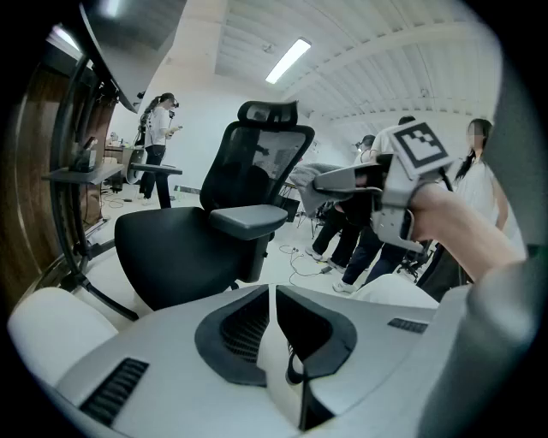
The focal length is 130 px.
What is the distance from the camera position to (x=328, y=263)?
173.0 cm

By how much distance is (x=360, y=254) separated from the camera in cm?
110.2

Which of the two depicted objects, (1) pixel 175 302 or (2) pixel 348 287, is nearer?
(1) pixel 175 302

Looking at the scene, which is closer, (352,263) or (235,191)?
(235,191)

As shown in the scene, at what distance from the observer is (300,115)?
3145 millimetres

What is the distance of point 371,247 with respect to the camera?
102.6 centimetres

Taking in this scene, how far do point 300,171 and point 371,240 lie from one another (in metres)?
1.214

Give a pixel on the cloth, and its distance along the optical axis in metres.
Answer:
(312, 198), 0.200 metres

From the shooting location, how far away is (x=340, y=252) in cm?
164.4

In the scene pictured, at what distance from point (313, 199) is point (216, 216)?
174mm

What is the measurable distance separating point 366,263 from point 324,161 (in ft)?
12.643

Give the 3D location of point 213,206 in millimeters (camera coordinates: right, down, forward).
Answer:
(-340, -68, 683)

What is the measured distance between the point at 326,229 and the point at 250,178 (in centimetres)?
151.8

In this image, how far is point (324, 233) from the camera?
1.808 meters

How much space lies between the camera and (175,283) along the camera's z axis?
0.784 feet

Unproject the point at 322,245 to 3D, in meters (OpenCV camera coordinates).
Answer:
(0.714, 0.394, 1.840)

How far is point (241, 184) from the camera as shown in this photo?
0.611 m
